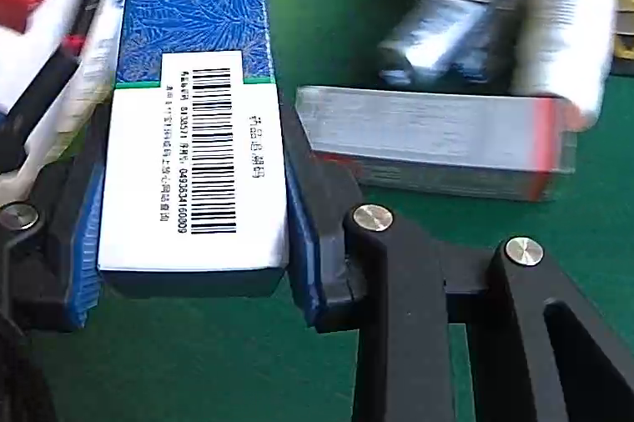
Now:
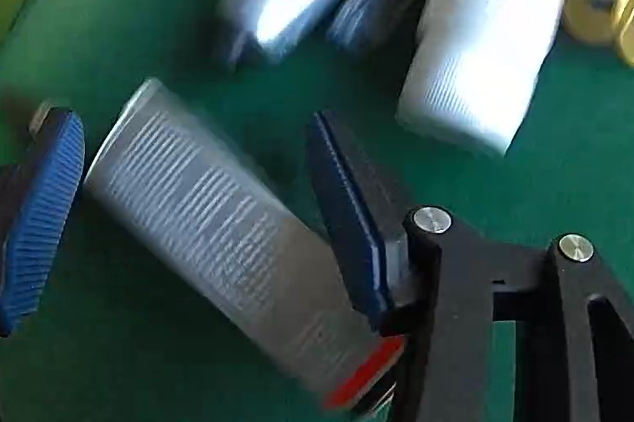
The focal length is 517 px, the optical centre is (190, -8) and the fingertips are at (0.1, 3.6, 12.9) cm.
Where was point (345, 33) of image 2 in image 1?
[473, 68]
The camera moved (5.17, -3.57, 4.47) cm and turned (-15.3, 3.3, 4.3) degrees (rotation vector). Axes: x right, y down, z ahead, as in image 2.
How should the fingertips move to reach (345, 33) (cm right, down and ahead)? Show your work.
Match in image 1: (473, 68)
Lens distortion: noticeable, but triangulation still works here
Corrected for the turn = (473, 68) rotated by (15.3, -3.3, -4.3) degrees = (435, -91)
Shift in y = -91 − 33 = -124 px
Pixels from centre = -91 − (-8) = -83 px
Depth = (focal length × move down − pixels from centre × move ahead) / shift = (517 × (-3.57) − (-83) × 4.47) / (-124) = (-1845.69 − (-371.01)) / (-124) = -1474.68 / (-124) = 11.9 cm
Right of the camera = (x − centre x) × depth / focal length = (345 − 190) × 11.9 / 517 = 3.6 cm
Down from the camera = (y − centre y) × depth / focal length = (33 − (-8)) × 11.9 / 517 = 0.9 cm
Offset = (right, down, depth) − fingertips = (3.6, 0.9, 11.9) − (0.1, 3.6, 12.9) = (3.5, -2.7, -1.0) cm
Between the fingers? no
